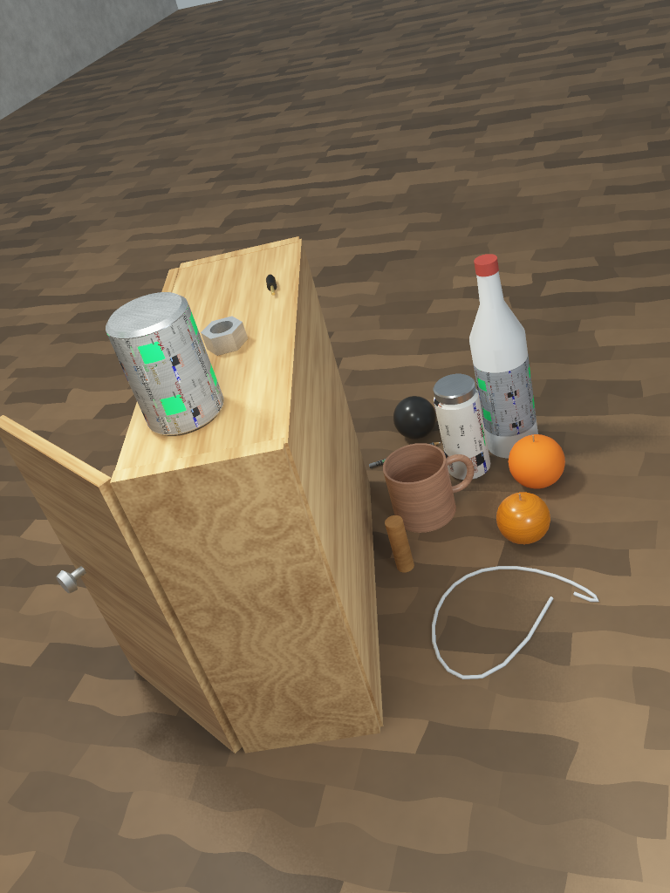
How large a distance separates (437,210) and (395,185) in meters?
0.24

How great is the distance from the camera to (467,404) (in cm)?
119.5

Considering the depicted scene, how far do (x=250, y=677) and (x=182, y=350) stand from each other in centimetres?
36.1

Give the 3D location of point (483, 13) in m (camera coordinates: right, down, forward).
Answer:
(0.588, -1.711, 3.501)

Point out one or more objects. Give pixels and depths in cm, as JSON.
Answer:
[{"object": "jar", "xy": [461, 424], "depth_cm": 120.9}, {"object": "nut", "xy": [224, 336], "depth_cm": 88.8}]

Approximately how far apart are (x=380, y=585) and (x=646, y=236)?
39.00 inches

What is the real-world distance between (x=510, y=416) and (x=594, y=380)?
0.744ft

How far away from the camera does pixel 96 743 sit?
1.05 meters

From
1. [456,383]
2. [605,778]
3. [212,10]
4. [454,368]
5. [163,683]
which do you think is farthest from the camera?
[212,10]

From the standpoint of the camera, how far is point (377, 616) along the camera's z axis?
3.639 feet

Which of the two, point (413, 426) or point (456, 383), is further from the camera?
point (413, 426)

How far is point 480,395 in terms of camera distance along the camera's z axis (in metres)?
1.26

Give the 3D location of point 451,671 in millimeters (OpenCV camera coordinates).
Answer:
(133, 257, 1009)

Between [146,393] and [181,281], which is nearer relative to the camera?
[146,393]

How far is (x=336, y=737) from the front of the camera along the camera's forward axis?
3.203ft

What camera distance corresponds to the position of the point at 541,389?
1.41 m

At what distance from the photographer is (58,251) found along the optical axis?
97.08 inches

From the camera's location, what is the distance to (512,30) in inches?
125.49
